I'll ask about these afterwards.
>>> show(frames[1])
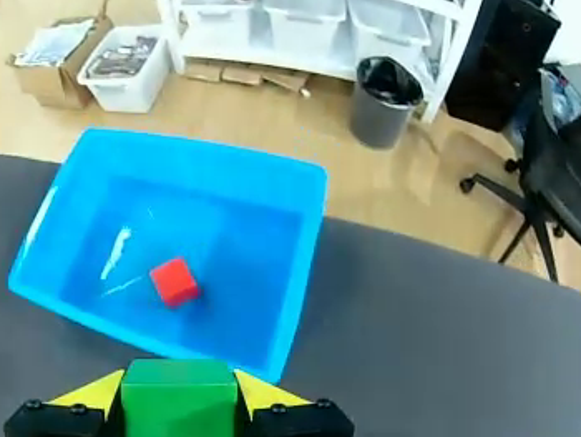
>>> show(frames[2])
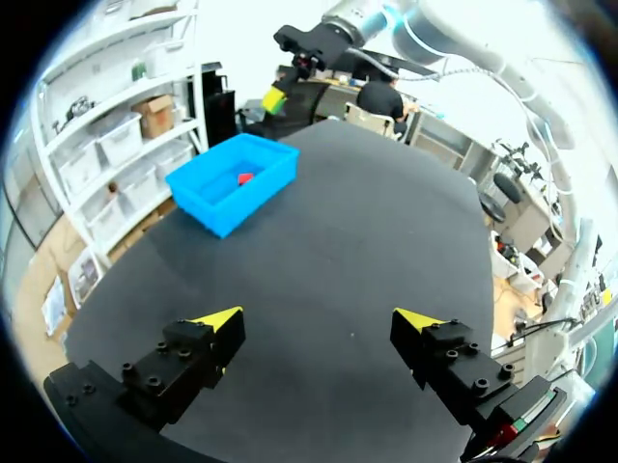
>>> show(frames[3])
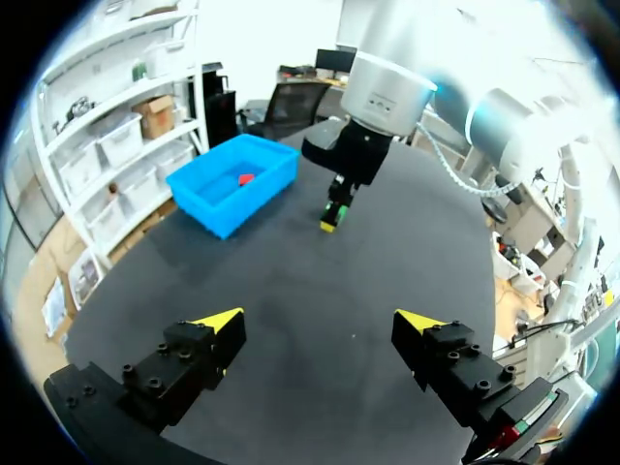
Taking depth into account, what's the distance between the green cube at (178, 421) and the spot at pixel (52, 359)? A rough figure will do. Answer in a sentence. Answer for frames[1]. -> They're about 250 mm apart.
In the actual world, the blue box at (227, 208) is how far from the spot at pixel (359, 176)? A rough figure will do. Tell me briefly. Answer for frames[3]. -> approx 196 mm
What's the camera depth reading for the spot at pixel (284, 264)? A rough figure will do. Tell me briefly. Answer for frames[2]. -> 298 mm, roughly.
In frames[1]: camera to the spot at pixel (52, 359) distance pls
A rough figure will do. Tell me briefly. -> 244 mm, roughly.
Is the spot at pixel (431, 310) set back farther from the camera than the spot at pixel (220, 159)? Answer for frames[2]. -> No.
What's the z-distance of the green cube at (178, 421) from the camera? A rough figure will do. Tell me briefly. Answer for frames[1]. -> Roughly 85 mm from the viewpoint.
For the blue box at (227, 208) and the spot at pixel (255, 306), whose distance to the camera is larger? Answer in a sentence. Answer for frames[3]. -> That would be the blue box at (227, 208).
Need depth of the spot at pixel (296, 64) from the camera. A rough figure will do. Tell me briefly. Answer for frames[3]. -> Somewhere near 2020 mm.
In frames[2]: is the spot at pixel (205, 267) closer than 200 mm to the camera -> No.
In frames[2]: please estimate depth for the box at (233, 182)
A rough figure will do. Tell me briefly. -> Roughly 406 mm.
